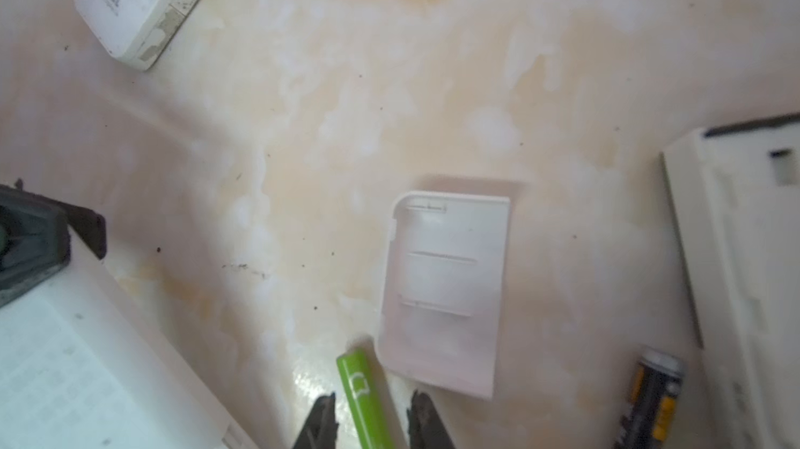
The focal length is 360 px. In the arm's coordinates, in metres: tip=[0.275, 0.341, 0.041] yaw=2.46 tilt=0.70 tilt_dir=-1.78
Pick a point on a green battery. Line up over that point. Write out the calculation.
Green battery: at (369, 423)
Where the gripper would land: (397, 381)
Offset right in the image ≈ -0.007 m
Offset up in the image ≈ -0.011 m
Image right, in the arm's axes = (cos(yaw), sin(yaw)) = (cos(2.46), sin(2.46)) = (-0.777, 0.630)
Image up, in the arm's axes = (-sin(yaw), cos(yaw)) = (-0.630, -0.777)
Move = offset right × image right + offset up × image up = -0.007 × (-0.777, 0.630) + (-0.011) × (-0.630, -0.777) = (0.012, 0.004) m
Target = tip + move = (0.275, 0.341) + (0.012, 0.004) = (0.287, 0.345) m
Distance to move = √(0.012² + 0.004²) = 0.013 m
Lined up already (within 0.02 m)? 0.013 < 0.02, so yes
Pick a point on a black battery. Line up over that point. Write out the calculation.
Black battery: at (645, 423)
Where the gripper would land: (397, 381)
Offset right in the image ≈ 0.068 m
Offset up in the image ≈ -0.001 m
Image right, in the arm's axes = (cos(yaw), sin(yaw)) = (cos(2.46), sin(2.46)) = (-0.777, 0.630)
Image up, in the arm's axes = (-sin(yaw), cos(yaw)) = (-0.630, -0.777)
Move = offset right × image right + offset up × image up = 0.068 × (-0.777, 0.630) + (-0.001) × (-0.630, -0.777) = (-0.052, 0.044) m
Target = tip + move = (0.275, 0.341) + (-0.052, 0.044) = (0.223, 0.385) m
Distance to move = √((-0.052)² + 0.044²) = 0.068 m
Lined up already (within 0.02 m)? 0.068 ≥ 0.02, so no
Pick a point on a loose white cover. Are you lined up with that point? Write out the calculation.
Loose white cover: at (448, 290)
Where the gripper would land: (397, 381)
Offset right in the image ≈ 0.019 m
Offset up in the image ≈ 0.029 m
Image right, in the arm's axes = (cos(yaw), sin(yaw)) = (cos(2.46), sin(2.46)) = (-0.777, 0.630)
Image up, in the arm's axes = (-sin(yaw), cos(yaw)) = (-0.630, -0.777)
Move = offset right × image right + offset up × image up = 0.019 × (-0.777, 0.630) + 0.029 × (-0.630, -0.777) = (-0.033, -0.011) m
Target = tip + move = (0.275, 0.341) + (-0.033, -0.011) = (0.242, 0.330) m
Distance to move = √((-0.033)² + (-0.011)²) = 0.035 m
Lined up (within 0.02 m)? 0.035 ≥ 0.02, so no
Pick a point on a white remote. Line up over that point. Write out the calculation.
White remote: at (51, 390)
Where the gripper would land: (397, 381)
Offset right in the image ≈ -0.090 m
Offset up in the image ≈ 0.003 m
Image right, in the arm's axes = (cos(yaw), sin(yaw)) = (cos(2.46), sin(2.46)) = (-0.777, 0.630)
Image up, in the arm's axes = (-sin(yaw), cos(yaw)) = (-0.630, -0.777)
Move = offset right × image right + offset up × image up = -0.090 × (-0.777, 0.630) + 0.003 × (-0.630, -0.777) = (0.068, -0.059) m
Target = tip + move = (0.275, 0.341) + (0.068, -0.059) = (0.343, 0.282) m
Distance to move = √(0.068² + (-0.059)²) = 0.090 m
Lined up already (within 0.02 m)? 0.090 ≥ 0.02, so no
